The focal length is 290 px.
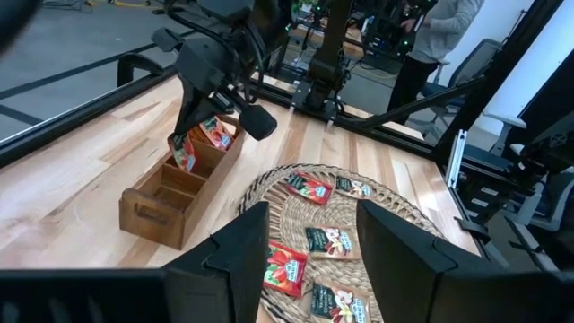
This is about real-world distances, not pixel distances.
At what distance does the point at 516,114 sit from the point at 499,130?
190mm

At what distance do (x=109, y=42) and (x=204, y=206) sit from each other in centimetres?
336.3

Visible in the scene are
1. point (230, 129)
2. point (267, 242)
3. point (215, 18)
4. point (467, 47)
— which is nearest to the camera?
point (267, 242)

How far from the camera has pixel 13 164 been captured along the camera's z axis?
0.372 metres

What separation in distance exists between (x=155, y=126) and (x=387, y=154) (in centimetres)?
54.2

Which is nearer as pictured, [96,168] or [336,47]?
[96,168]

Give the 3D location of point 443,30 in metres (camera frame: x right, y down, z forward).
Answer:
(1.081, -0.939, 2.011)

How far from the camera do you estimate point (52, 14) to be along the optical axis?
3083mm

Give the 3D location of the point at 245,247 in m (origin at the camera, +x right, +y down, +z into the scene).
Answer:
(-0.011, 0.020, 0.071)

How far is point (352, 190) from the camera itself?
536mm

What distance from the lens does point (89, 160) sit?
0.420 meters

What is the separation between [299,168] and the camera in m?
0.555

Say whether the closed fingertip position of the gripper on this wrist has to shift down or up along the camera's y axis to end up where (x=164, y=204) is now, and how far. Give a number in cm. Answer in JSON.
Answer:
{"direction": "down", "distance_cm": 2.4}

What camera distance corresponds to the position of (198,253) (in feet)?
0.218

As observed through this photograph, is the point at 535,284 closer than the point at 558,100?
Yes

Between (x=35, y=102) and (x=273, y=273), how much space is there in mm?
2303

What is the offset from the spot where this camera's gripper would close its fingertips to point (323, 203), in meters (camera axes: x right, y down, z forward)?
(0.048, 0.046, 0.380)

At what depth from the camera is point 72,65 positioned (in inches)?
93.47

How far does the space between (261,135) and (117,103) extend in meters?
0.364

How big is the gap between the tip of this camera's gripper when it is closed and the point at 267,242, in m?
0.021

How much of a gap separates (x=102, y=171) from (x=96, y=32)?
3467 millimetres

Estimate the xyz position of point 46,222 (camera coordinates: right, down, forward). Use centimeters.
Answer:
(-27.4, 6.6, 32.4)

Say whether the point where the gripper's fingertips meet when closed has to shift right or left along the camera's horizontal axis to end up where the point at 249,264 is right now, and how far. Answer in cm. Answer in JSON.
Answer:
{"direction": "left", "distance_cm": 2.0}

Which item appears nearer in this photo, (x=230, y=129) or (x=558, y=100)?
(x=230, y=129)

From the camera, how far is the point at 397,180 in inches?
25.49

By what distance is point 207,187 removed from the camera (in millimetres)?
383

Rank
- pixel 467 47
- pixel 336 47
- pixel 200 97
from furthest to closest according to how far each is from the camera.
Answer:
pixel 467 47, pixel 336 47, pixel 200 97
